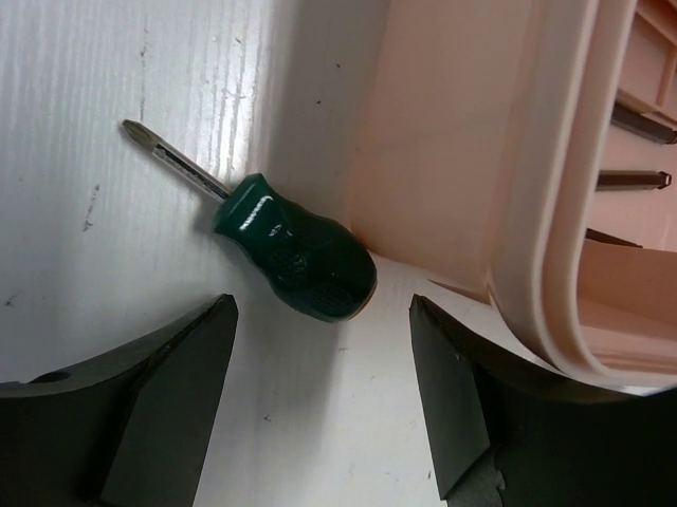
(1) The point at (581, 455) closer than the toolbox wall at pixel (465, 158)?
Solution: Yes
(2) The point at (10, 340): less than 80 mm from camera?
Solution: No
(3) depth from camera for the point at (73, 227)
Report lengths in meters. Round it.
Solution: 0.13 m
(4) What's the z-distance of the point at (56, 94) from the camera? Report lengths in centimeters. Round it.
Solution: 12 cm
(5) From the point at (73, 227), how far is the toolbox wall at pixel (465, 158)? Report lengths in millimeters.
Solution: 119 mm
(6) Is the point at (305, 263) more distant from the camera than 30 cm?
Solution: No
